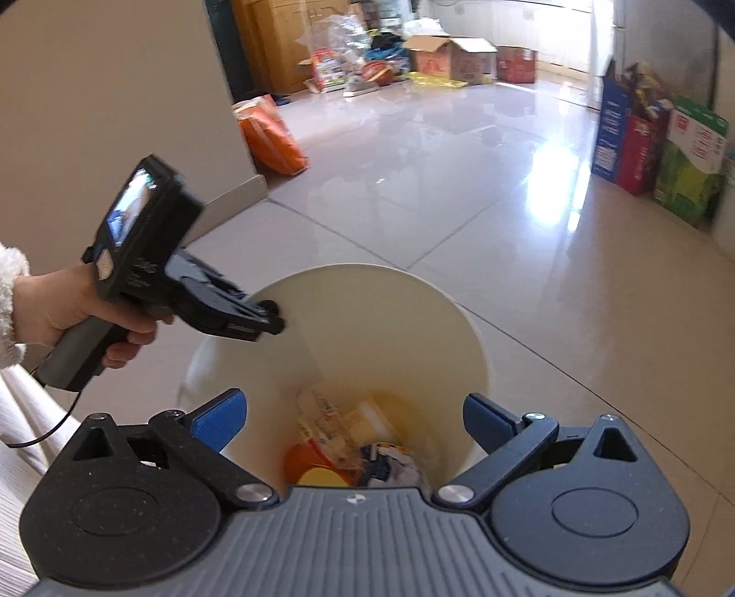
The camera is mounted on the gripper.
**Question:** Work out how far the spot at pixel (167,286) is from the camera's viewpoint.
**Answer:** Depth: 7.6 inches.

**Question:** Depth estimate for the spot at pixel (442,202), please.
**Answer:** 31.8 inches, roughly.

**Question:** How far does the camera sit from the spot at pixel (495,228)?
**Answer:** About 28.3 inches from the camera.

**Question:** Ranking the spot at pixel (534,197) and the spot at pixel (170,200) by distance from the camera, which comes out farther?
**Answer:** The spot at pixel (534,197) is the farther one.

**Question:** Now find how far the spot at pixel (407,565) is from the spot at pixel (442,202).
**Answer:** approx 33.5 inches

